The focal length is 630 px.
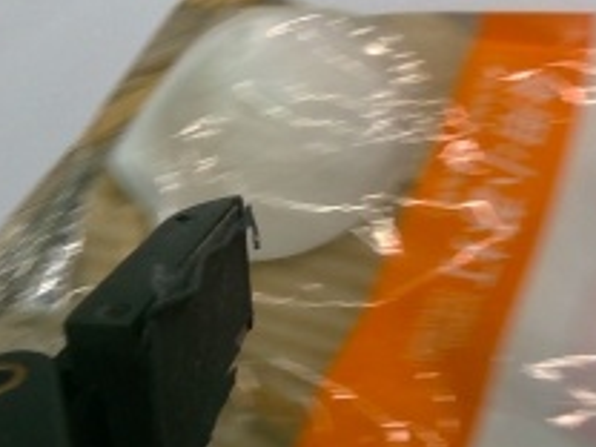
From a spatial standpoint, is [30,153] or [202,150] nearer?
[202,150]

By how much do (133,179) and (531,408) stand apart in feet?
0.436

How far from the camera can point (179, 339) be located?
0.076 m

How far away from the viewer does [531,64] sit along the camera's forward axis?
0.702 feet

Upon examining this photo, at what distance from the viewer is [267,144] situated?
0.638ft

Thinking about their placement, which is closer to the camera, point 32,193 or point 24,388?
point 24,388

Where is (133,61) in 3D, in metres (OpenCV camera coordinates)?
(-0.059, -0.060, 0.240)

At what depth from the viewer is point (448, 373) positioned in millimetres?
171

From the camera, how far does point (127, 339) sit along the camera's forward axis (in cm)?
6.9

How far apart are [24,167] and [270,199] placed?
88 millimetres

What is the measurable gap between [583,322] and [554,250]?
0.077 feet

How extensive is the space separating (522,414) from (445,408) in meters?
0.022

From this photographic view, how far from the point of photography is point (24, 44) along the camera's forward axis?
0.816 feet

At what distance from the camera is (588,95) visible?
0.675ft

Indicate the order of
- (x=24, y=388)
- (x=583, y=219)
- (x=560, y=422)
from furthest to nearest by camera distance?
(x=583, y=219), (x=560, y=422), (x=24, y=388)

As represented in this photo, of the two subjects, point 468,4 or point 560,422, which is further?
point 468,4

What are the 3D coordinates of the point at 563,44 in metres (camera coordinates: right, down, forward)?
(0.099, -0.067, 0.218)

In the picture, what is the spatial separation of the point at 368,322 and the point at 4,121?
146mm

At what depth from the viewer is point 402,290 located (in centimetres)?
18.2

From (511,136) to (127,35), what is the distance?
0.148m

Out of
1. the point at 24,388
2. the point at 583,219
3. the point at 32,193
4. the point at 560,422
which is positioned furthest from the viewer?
the point at 32,193

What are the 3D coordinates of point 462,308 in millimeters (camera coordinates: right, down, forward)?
(48, 25, 178)

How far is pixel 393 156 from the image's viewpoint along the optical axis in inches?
7.74
